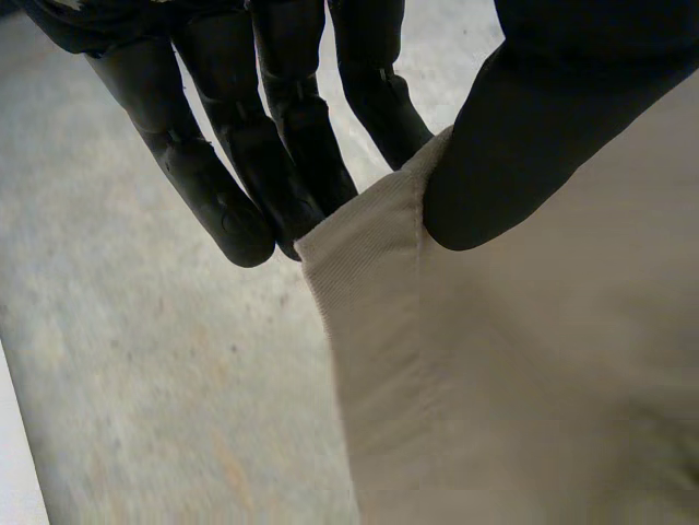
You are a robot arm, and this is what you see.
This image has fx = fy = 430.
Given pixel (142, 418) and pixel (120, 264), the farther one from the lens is pixel (120, 264).
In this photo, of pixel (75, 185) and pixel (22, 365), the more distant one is pixel (75, 185).
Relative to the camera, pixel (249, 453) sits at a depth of 58.8 centimeters.
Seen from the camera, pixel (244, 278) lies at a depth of 69.4 centimeters.
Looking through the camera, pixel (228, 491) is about 57.0 centimeters away.
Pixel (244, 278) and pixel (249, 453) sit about 26.3 centimeters from each other.
